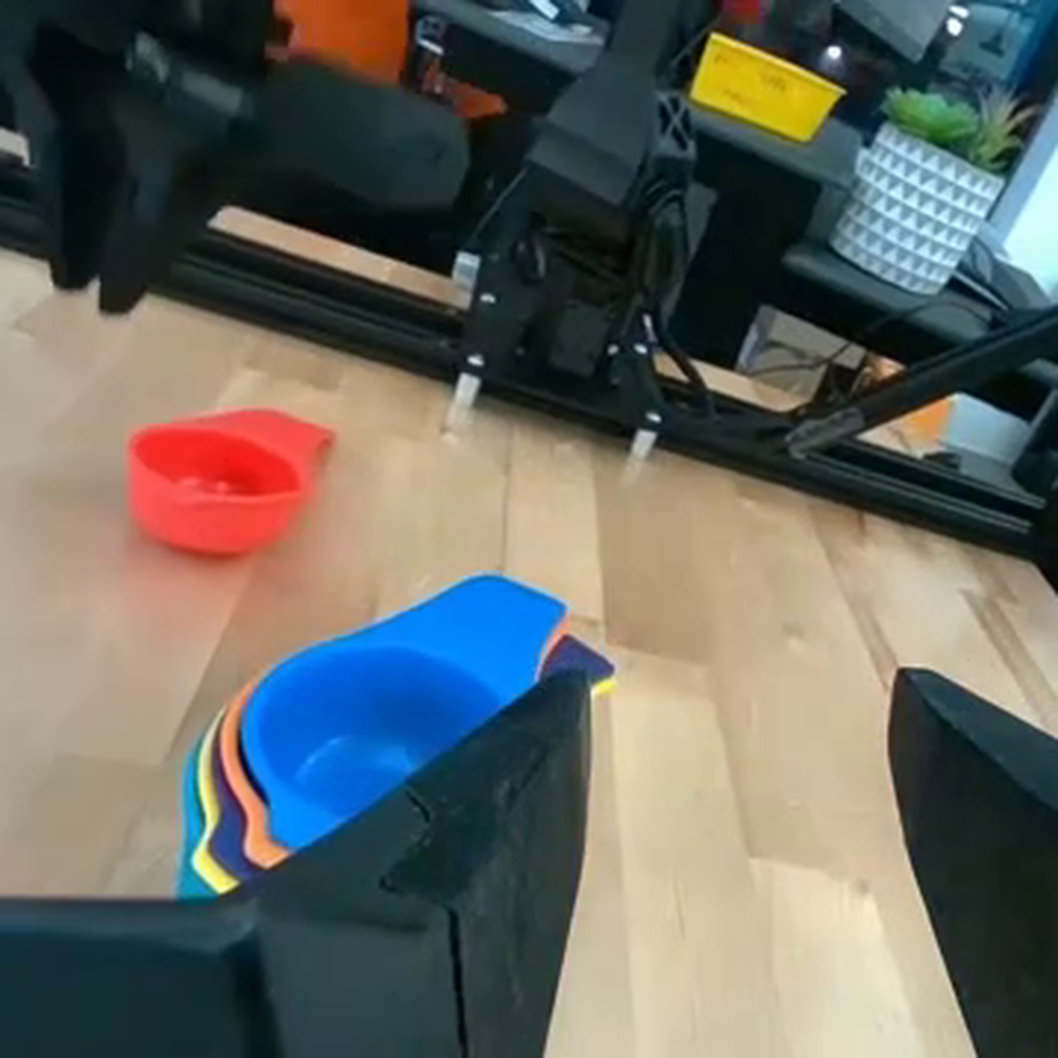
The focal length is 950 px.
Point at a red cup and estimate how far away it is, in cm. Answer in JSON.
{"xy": [218, 465], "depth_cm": 36.9}
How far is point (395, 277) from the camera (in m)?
0.616
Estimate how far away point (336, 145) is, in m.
0.271
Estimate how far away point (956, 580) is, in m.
0.589
